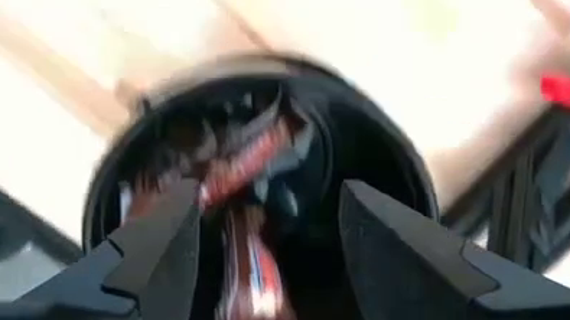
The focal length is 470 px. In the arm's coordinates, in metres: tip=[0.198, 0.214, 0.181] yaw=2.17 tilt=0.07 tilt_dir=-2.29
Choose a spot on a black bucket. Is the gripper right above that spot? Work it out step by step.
Black bucket: at (318, 287)
Going straight down, the gripper lands at: (260, 66)
Gap right in the picture ~ 0.031 m
Gap up in the picture ~ -0.105 m
Picture right, in the arm's axes = (cos(yaw), sin(yaw)) = (cos(2.17), sin(2.17)) = (-0.564, 0.826)
Picture up, in the arm's axes = (-sin(yaw), cos(yaw)) = (-0.826, -0.564)
Move = gap right * picture right + gap up * picture up = 0.031 * (-0.564, 0.826) + (-0.105) * (-0.826, -0.564) = (0.069, 0.085) m
Goal = tip + move = (0.198, 0.214) + (0.069, 0.085) = (0.267, 0.299) m
Length of the move = sqrt(0.069**2 + 0.085**2) = 0.109 m
Lined up (within 0.02 m)? 0.109 >= 0.02, so no
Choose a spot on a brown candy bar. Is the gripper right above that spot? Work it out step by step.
Brown candy bar: at (257, 317)
Going straight down, the gripper lands at: (260, 66)
Gap right in the picture ~ -0.001 m
Gap up in the picture ~ -0.108 m
Picture right, in the arm's axes = (cos(yaw), sin(yaw)) = (cos(2.17), sin(2.17)) = (-0.564, 0.826)
Picture up, in the arm's axes = (-sin(yaw), cos(yaw)) = (-0.826, -0.564)
Move = gap right * picture right + gap up * picture up = -0.001 * (-0.564, 0.826) + (-0.108) * (-0.826, -0.564) = (0.090, 0.060) m
Goal = tip + move = (0.198, 0.214) + (0.090, 0.060) = (0.288, 0.274) m
Length of the move = sqrt(0.090**2 + 0.060**2) = 0.108 m
Lined up (within 0.02 m)? 0.108 >= 0.02, so no
